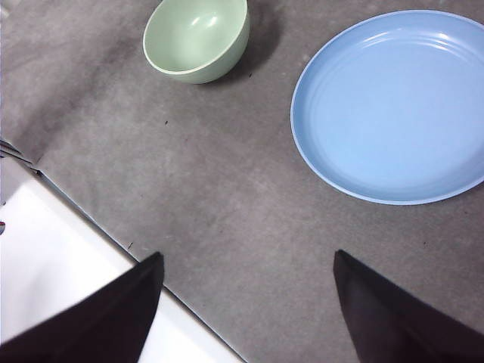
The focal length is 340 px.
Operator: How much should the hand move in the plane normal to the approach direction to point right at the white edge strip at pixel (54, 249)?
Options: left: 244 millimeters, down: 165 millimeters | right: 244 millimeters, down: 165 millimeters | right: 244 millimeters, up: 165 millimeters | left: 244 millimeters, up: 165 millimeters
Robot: left: 244 millimeters, down: 165 millimeters
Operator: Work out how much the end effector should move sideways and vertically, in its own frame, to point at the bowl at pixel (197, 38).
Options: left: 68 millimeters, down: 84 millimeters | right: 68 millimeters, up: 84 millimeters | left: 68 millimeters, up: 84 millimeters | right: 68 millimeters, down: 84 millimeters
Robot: left: 68 millimeters, up: 84 millimeters
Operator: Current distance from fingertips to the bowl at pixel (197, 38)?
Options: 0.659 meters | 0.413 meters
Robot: 0.413 meters
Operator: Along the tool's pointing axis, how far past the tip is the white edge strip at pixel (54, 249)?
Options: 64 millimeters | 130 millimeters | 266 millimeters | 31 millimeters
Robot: 266 millimeters
